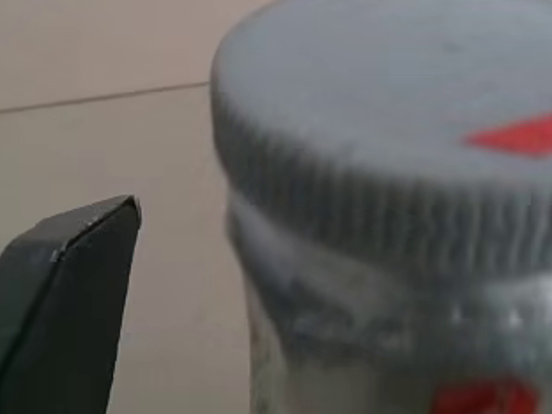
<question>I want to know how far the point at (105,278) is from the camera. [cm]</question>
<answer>8.6 cm</answer>
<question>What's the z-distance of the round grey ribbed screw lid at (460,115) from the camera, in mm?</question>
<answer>59 mm</answer>
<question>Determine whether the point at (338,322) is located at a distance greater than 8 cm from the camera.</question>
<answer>no</answer>
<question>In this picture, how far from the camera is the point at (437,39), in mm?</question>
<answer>70 mm</answer>
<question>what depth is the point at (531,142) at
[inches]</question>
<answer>2.2 in</answer>
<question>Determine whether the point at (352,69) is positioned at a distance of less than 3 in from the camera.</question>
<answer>yes</answer>
